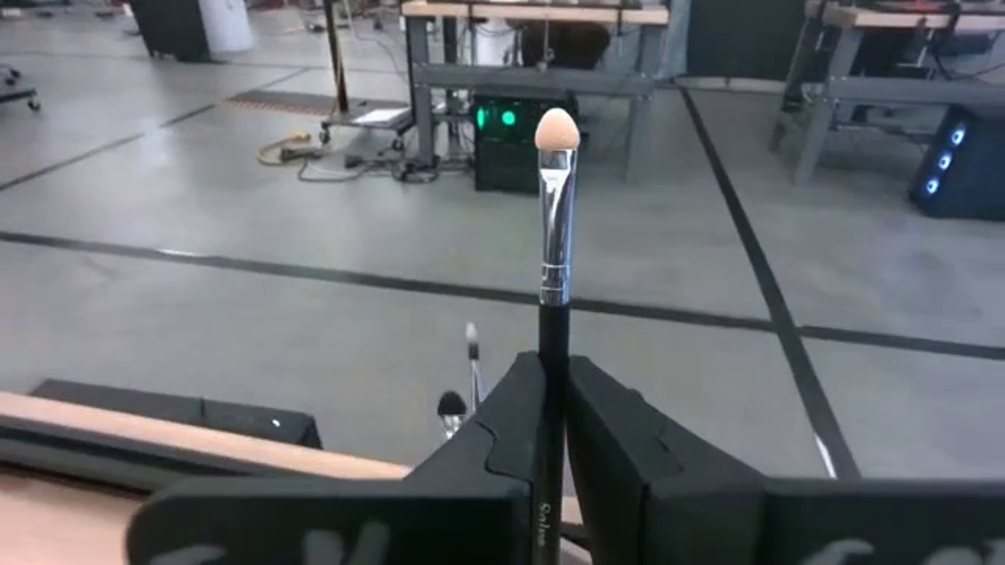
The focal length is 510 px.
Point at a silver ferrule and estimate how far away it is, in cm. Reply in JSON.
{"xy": [556, 162], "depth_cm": 9.5}
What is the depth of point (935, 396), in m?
1.466
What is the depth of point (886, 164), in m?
3.016
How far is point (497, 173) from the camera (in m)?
2.590
